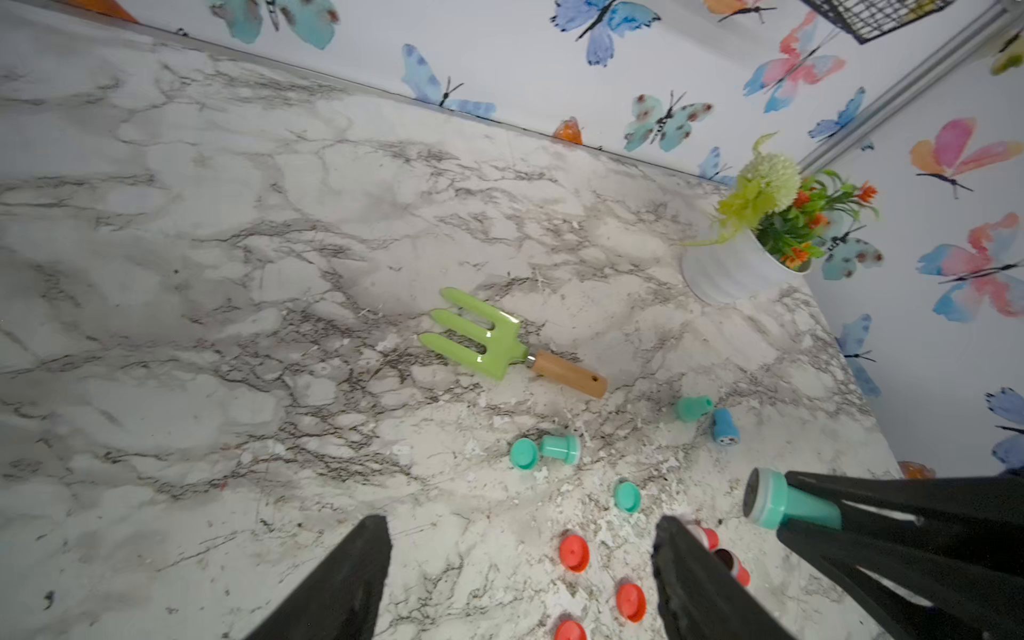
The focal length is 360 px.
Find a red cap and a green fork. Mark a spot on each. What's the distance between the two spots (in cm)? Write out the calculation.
Red cap: pixel (631, 601), depth ≈ 31.8 cm
Green fork: pixel (506, 352), depth ≈ 36.1 cm
Difference across the image ≈ 23.2 cm
Depth difference = 36.1 − 31.8 = 4.3 cm
Distance = √(difference across the image² + depth difference²) = √(23.2² + 4.3²) = 23.6 cm
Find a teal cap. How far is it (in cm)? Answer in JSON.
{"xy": [627, 492], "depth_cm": 35.6}
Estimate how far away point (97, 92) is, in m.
0.311
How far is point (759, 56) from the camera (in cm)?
52.8
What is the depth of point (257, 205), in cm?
32.7
